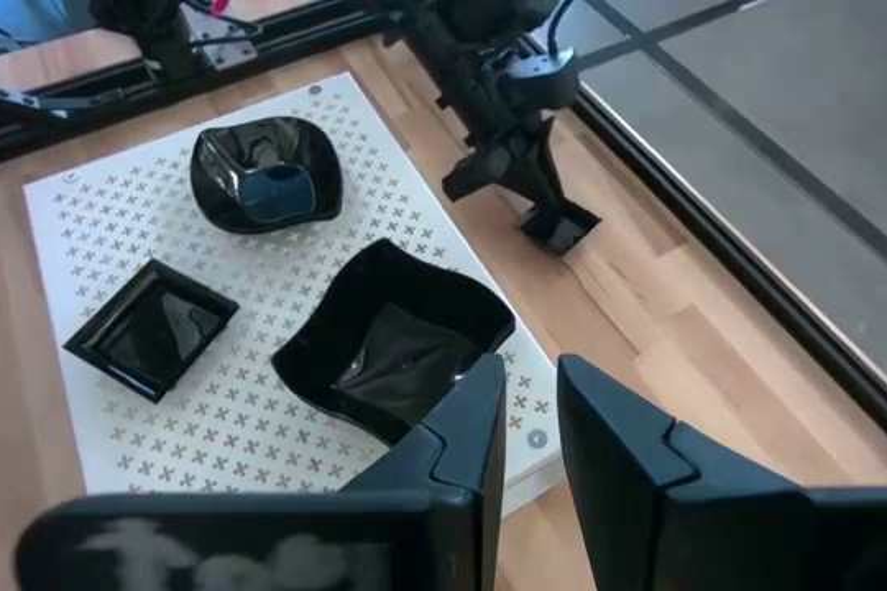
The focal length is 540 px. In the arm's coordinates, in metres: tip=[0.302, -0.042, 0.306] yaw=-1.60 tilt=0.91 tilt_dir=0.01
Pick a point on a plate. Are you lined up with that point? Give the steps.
Plate: at (556, 229)
Where the gripper would land if lowered vertically: (523, 550)
Error right in the image ≈ 0.037 m
Error up in the image ≈ 0.276 m
Image right, in the arm's axes = (cos(yaw), sin(yaw)) = (cos(-1.60), sin(-1.60)) = (-0.029, -1.000)
Image up, in the arm's axes = (-sin(yaw), cos(yaw)) = (1.000, -0.029)
Move = error right × image right + error up × image up = 0.037 × (-0.029, -1.000) + 0.276 × (1.000, -0.029) = (0.275, -0.045) m
Goal = tip + move = (0.302, -0.042) + (0.275, -0.045) = (0.577, -0.087) m
Distance to move = √(0.275² + (-0.045)²) = 0.279 m
Lined up (within 0.02 m)? 0.279 ≥ 0.02, so no
